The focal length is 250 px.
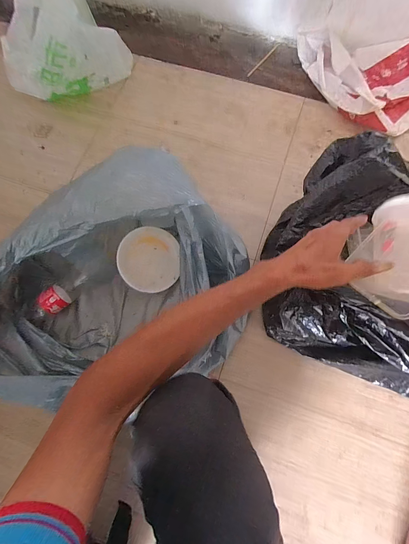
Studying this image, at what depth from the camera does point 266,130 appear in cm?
77.1

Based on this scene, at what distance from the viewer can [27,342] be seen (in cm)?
56.0

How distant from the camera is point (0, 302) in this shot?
558 millimetres

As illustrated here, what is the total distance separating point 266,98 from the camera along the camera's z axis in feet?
2.615

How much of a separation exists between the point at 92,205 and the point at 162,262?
8.76 inches

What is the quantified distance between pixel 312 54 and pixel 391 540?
4.307 feet

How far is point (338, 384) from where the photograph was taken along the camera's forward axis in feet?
1.896

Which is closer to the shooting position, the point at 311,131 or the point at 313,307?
the point at 313,307

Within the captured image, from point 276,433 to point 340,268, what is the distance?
18.18 inches

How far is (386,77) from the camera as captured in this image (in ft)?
2.592

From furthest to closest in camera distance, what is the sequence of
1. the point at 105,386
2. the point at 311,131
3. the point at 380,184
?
the point at 311,131 > the point at 380,184 > the point at 105,386

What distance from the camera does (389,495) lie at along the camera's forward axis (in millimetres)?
526

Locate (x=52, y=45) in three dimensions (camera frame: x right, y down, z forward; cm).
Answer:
(-36.3, -54.2, 58.6)

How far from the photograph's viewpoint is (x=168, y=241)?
24.86 inches

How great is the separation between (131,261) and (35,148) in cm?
51.2

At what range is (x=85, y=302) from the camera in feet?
2.121

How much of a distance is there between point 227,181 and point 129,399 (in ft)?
2.081

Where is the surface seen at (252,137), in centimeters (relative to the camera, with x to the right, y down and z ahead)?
(15.1, -42.3, 77.0)

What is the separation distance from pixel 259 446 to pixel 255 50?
118.4cm

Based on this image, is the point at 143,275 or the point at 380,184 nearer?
the point at 380,184

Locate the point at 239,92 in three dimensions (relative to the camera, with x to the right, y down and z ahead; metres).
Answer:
(0.114, -0.590, 0.804)

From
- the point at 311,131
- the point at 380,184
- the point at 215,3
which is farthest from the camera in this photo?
the point at 215,3

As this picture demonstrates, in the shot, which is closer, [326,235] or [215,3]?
[326,235]
